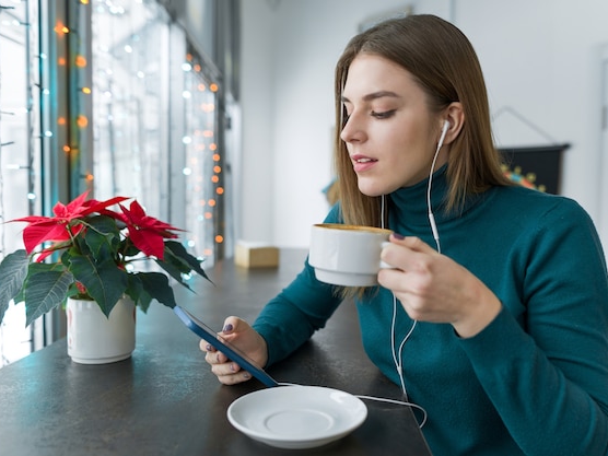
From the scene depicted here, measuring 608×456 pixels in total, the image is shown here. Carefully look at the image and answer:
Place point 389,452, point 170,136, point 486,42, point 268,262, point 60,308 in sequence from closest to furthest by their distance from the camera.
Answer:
point 389,452 → point 60,308 → point 268,262 → point 170,136 → point 486,42

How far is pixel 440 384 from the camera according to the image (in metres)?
0.85

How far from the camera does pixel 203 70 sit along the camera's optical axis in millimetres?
3545

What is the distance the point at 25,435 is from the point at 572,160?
10.3 feet

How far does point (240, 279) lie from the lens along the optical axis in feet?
6.24

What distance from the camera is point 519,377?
63cm

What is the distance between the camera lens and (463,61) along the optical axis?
86 cm

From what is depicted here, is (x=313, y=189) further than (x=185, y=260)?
Yes

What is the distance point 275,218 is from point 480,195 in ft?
15.0

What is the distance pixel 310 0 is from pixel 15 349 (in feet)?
15.0

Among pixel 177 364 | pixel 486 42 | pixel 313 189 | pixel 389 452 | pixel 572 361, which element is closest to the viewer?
pixel 389 452

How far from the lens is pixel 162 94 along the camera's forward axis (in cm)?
278

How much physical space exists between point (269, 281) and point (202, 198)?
1992 mm

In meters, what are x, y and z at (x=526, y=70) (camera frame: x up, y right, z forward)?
(1.03, 1.45, 3.23)

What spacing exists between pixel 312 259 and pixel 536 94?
9.91ft

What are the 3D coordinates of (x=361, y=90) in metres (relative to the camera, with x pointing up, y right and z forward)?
(0.24, 0.10, 0.86)

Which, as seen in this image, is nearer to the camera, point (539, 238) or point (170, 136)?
point (539, 238)

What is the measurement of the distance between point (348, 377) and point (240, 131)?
13.8 ft

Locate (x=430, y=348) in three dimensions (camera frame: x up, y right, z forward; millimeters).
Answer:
(-209, 220, 867)

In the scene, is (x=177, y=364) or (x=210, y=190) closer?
(x=177, y=364)

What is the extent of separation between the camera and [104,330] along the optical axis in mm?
885

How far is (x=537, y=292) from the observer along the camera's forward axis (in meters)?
0.77

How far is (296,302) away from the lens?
3.51 ft
